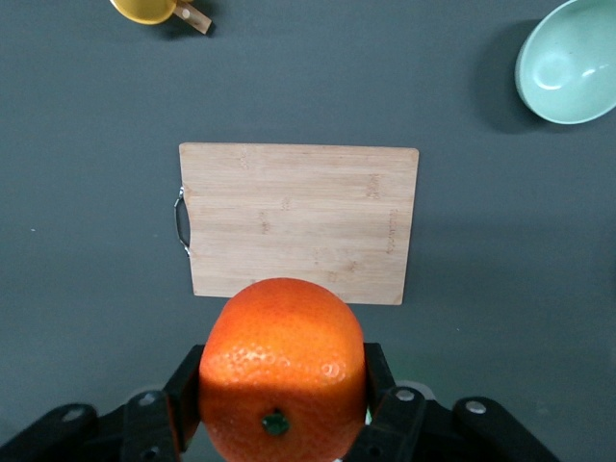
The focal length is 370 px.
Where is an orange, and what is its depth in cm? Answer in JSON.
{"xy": [283, 370], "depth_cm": 12.8}
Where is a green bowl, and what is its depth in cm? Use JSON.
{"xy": [565, 66], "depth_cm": 46.2}
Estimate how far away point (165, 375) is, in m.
0.66
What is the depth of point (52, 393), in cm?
69.2
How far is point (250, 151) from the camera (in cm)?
51.3
